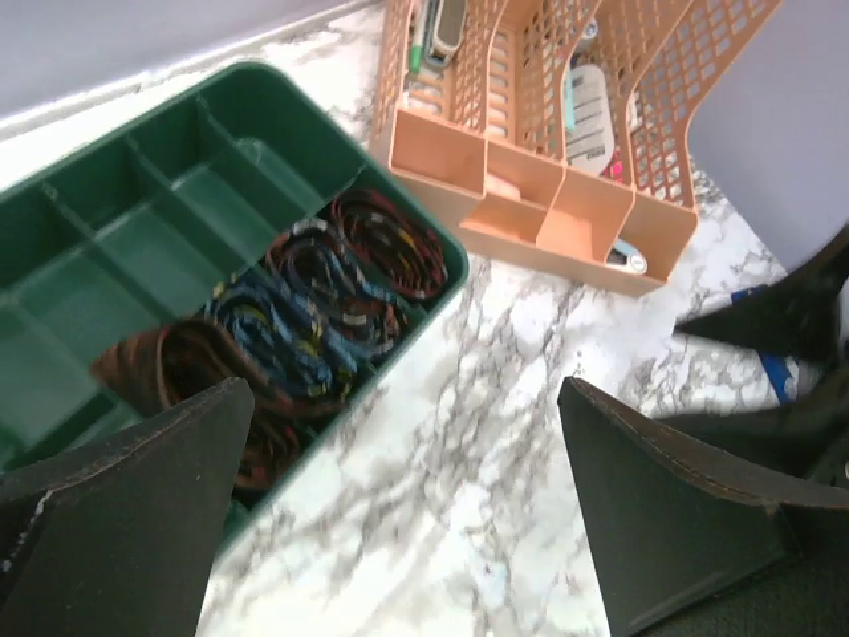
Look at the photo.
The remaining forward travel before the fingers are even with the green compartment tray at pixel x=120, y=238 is 22.1 centimetres.
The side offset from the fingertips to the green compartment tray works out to 22.8 centimetres to the left.
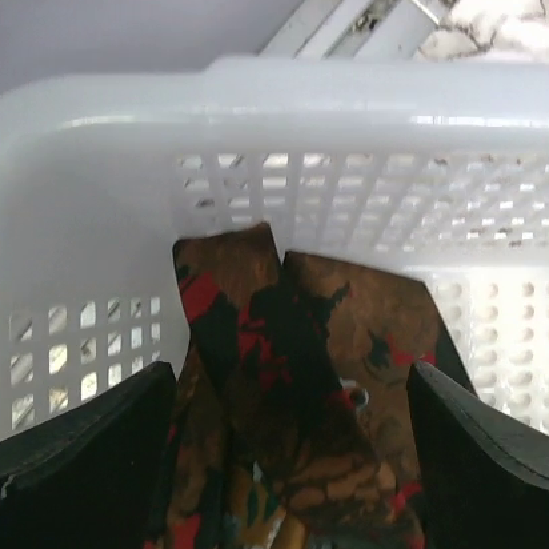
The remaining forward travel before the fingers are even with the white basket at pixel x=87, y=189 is 1.6 centimetres.
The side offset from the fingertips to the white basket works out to 4.5 centimetres to the left.
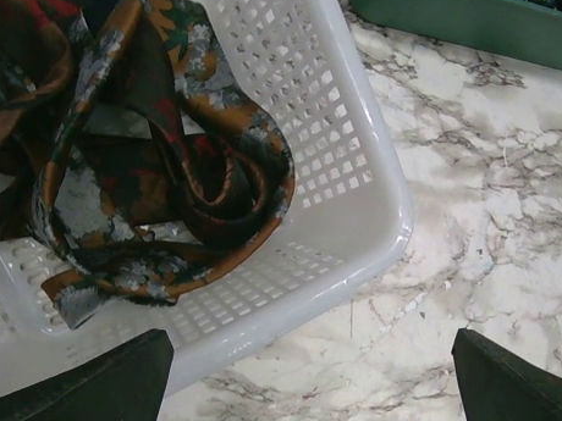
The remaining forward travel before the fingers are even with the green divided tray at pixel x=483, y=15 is 31.3 centimetres.
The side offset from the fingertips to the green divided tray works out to 12.3 centimetres to the right.
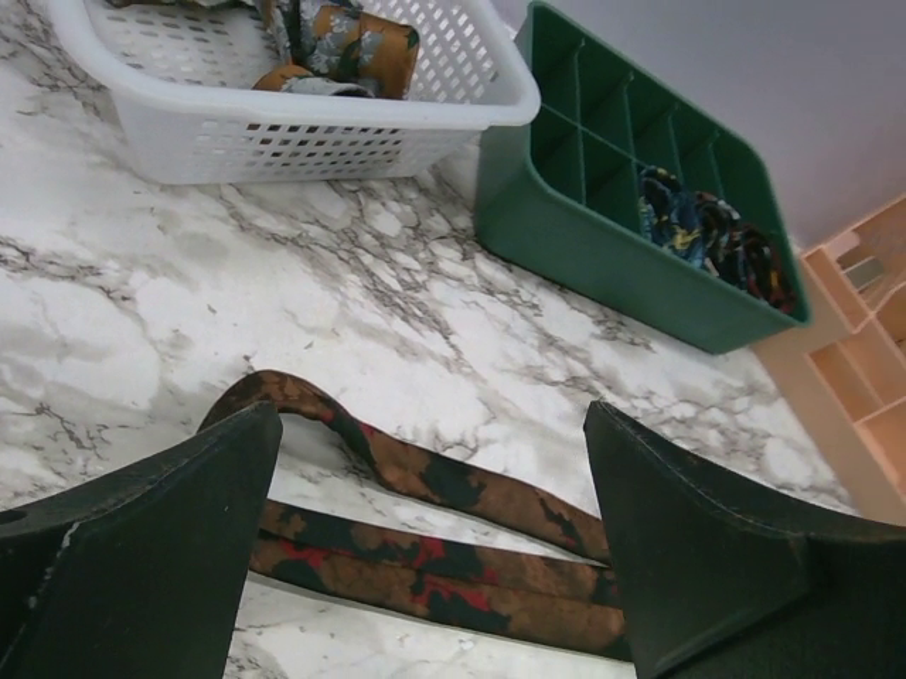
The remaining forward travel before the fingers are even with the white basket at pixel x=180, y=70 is 27.9 centimetres.
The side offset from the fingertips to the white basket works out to 17.0 centimetres to the left.
